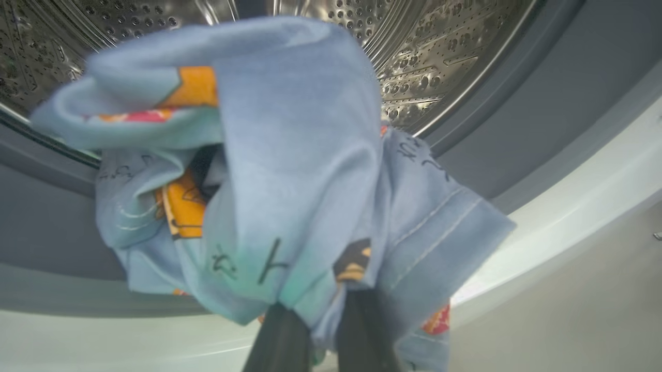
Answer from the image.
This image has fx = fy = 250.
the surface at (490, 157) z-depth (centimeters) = 13.4
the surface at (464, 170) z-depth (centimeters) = 14.5
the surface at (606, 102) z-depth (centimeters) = 9.3
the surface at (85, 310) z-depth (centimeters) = 9.4
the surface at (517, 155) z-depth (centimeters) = 12.2
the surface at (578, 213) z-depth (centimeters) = 15.3
